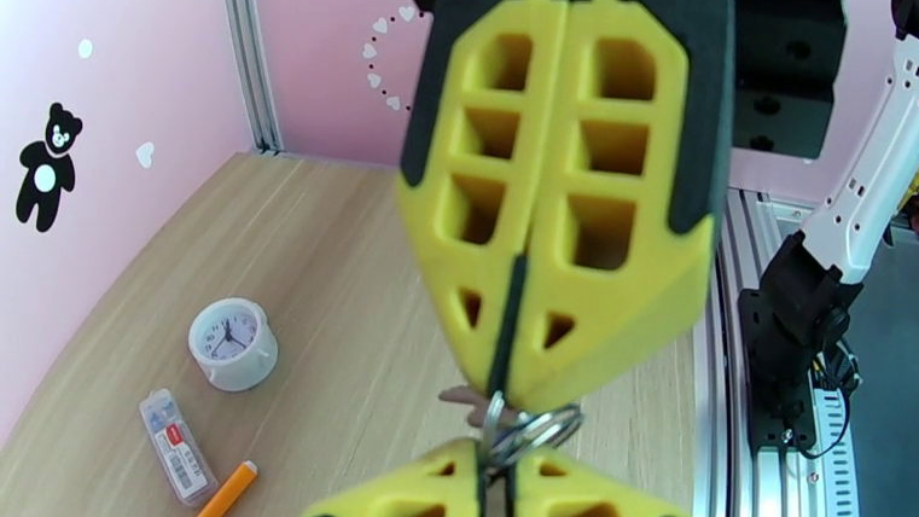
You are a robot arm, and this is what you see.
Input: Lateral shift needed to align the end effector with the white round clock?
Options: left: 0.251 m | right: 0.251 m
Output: left: 0.251 m
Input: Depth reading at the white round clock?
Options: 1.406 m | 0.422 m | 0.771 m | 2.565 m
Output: 0.422 m
